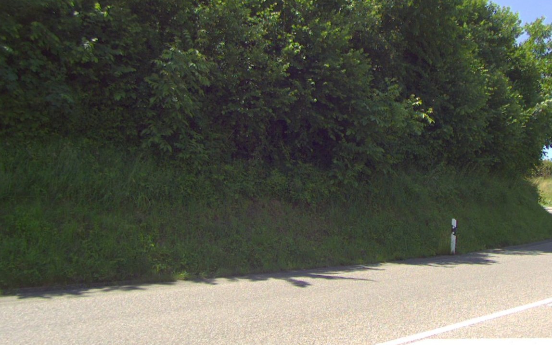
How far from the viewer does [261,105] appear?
1272 cm

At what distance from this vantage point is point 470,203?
19760 mm

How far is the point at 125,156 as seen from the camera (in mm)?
11314

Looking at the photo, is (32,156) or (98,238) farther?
(32,156)

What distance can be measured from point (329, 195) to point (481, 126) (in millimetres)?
12909

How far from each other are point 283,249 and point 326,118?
4.80 m

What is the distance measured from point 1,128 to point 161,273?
512 centimetres

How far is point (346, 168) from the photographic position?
14.0 metres

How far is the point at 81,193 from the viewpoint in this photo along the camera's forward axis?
9.57m

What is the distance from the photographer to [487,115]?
20.5 meters

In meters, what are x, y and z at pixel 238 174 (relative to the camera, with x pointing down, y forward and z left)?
(0.05, 12.47, 1.00)

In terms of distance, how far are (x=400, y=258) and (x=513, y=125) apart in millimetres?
15298

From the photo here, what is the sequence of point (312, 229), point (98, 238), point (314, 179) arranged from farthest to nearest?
point (314, 179) → point (312, 229) → point (98, 238)

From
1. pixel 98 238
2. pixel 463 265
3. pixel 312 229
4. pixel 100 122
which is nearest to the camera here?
pixel 98 238

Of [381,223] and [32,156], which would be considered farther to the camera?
[381,223]

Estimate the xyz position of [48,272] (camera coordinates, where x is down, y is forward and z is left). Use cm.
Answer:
(160, 777, 380)

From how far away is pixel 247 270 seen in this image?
9.31 m

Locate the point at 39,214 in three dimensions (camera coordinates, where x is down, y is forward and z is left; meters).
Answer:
(0.76, 8.72, 4.42)

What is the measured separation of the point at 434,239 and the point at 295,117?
229 inches

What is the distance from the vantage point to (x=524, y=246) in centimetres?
1573

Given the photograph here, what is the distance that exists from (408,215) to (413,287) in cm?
814

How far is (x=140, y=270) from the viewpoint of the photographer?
28.6 ft

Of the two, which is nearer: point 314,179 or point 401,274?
point 401,274
